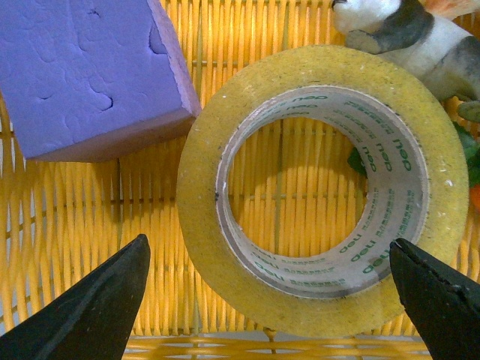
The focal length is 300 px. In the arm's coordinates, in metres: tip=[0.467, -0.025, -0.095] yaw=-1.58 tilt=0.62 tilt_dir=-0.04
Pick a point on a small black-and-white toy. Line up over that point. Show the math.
Small black-and-white toy: pixel (405, 31)
Spot straight below the gripper: (251, 233)
Error right in the picture: about 0.060 m
Error up in the picture: about 0.091 m
Picture right, in the arm's axes = (cos(yaw), sin(yaw)) = (cos(-1.58), sin(-1.58)) = (-0.009, -1.000)
Picture up, in the arm's axes = (-sin(yaw), cos(yaw)) = (1.000, -0.009)
Move = error right * picture right + error up * picture up = 0.060 * (-0.009, -1.000) + 0.091 * (1.000, -0.009) = (0.090, -0.061) m
Target = tip + move = (0.467, -0.025) + (0.090, -0.061) = (0.557, -0.086) m
Length of the move = sqrt(0.090^2 + (-0.061)^2) = 0.109 m
Lined up to begin with (within 0.02 m)? 0.109 >= 0.02, so no
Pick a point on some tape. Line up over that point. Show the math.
Tape: pixel (196, 195)
Spot straight below the gripper: (251, 233)
Error right in the picture: about -0.025 m
Error up in the picture: about 0.018 m
Picture right, in the arm's axes = (cos(yaw), sin(yaw)) = (cos(-1.58), sin(-1.58)) = (-0.009, -1.000)
Picture up, in the arm's axes = (-sin(yaw), cos(yaw)) = (1.000, -0.009)
Move = error right * picture right + error up * picture up = -0.025 * (-0.009, -1.000) + 0.018 * (1.000, -0.009) = (0.018, 0.025) m
Target = tip + move = (0.467, -0.025) + (0.018, 0.025) = (0.485, 0.000) m
Length of the move = sqrt(0.018^2 + 0.025^2) = 0.031 m
Lined up to begin with (within 0.02 m)? 0.031 >= 0.02, so no
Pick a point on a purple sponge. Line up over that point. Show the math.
Purple sponge: pixel (83, 68)
Spot straight below the gripper: (251, 233)
Error right in the picture: about -0.062 m
Error up in the picture: about 0.058 m
Picture right, in the arm's axes = (cos(yaw), sin(yaw)) = (cos(-1.58), sin(-1.58)) = (-0.009, -1.000)
Picture up, in the arm's axes = (-sin(yaw), cos(yaw)) = (1.000, -0.009)
Move = error right * picture right + error up * picture up = -0.062 * (-0.009, -1.000) + 0.058 * (1.000, -0.009) = (0.059, 0.061) m
Target = tip + move = (0.467, -0.025) + (0.059, 0.061) = (0.526, 0.036) m
Length of the move = sqrt(0.059^2 + 0.061^2) = 0.085 m
Lined up to begin with (within 0.02 m)? 0.085 >= 0.02, so no
